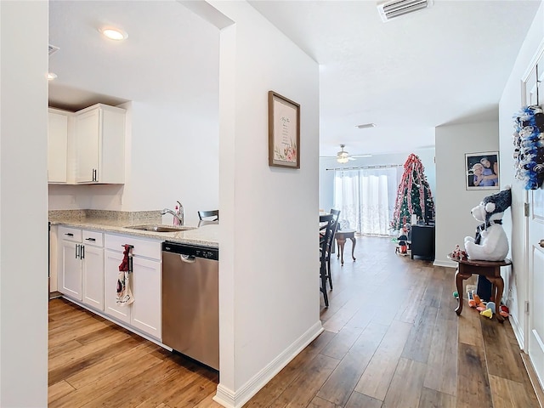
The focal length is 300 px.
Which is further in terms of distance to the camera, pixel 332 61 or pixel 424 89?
pixel 424 89

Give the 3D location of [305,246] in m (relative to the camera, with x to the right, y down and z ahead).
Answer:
(0.27, 0.34, 2.41)

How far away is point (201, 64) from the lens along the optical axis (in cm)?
253

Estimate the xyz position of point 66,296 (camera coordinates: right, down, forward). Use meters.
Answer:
(-2.32, 1.04, 3.41)

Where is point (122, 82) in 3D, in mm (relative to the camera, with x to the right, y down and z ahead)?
(-1442, -1179, 2912)

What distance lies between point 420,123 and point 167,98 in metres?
3.80

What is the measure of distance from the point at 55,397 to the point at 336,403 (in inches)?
64.4

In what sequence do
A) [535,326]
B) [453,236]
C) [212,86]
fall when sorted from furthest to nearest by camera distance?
[453,236], [212,86], [535,326]

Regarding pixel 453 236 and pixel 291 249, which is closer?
pixel 291 249

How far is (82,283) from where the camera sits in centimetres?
309

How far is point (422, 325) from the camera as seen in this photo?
2.69m

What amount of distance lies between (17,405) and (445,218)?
5429 millimetres

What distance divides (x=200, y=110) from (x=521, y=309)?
3799 millimetres

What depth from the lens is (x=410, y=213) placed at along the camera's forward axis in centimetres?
611

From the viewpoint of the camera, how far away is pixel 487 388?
1.82m

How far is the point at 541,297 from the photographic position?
74.4 inches

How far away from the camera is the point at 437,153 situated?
5004 millimetres

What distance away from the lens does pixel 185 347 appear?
2072 mm

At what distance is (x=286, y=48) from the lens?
2.14 metres

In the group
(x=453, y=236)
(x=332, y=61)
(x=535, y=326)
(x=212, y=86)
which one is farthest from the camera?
(x=453, y=236)

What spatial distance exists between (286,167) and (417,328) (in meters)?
1.87

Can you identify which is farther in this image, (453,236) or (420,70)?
(453,236)

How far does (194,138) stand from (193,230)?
6.93 ft
